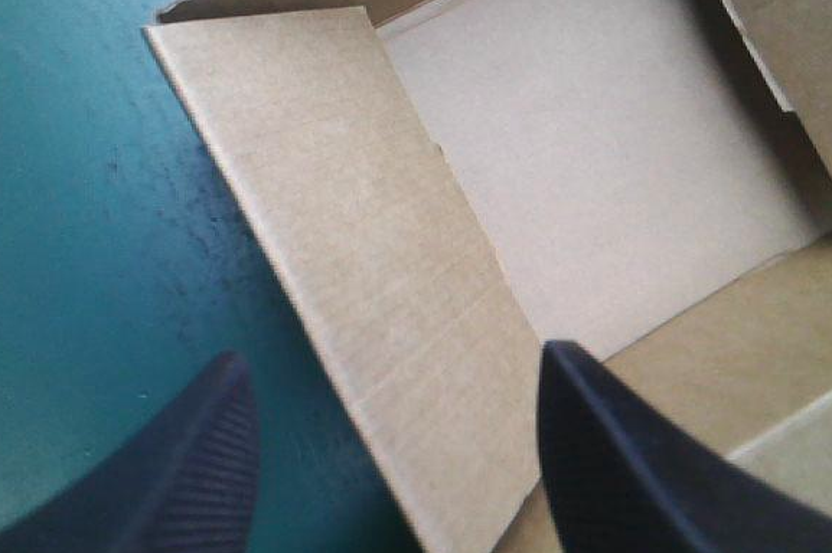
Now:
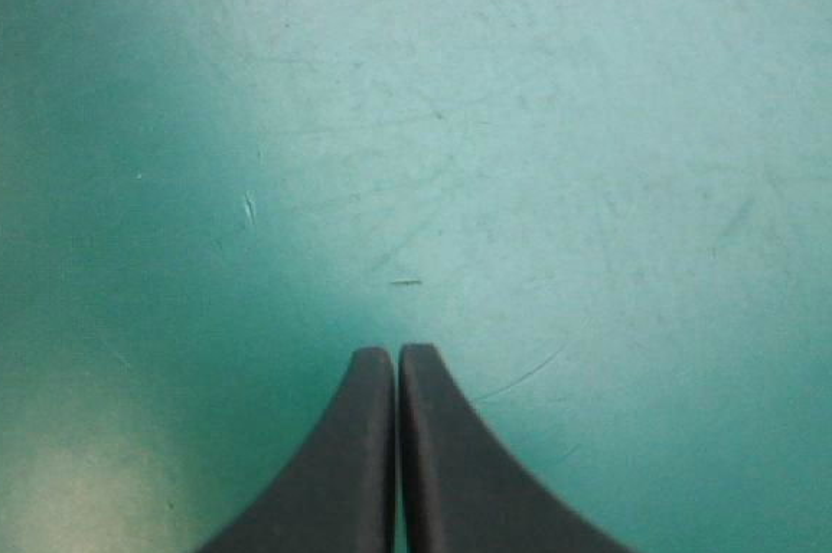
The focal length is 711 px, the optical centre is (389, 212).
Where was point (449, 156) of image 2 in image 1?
out of view
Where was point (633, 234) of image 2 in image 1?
out of view
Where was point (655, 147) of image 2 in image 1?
out of view
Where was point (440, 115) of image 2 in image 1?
out of view
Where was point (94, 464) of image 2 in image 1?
out of view
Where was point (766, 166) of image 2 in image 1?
out of view
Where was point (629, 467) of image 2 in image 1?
out of view
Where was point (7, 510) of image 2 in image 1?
out of view
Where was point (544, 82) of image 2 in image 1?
out of view
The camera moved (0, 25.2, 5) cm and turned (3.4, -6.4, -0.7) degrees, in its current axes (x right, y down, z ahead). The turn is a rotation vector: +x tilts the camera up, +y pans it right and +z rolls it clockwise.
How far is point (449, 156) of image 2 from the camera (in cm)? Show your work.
Same point in image 1: out of view, so can't triangulate
Depth by eye ≈ 21.3 cm
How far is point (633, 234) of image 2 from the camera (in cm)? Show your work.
Same point in image 1: out of view, so can't triangulate
Depth by eye ≈ 21.1 cm
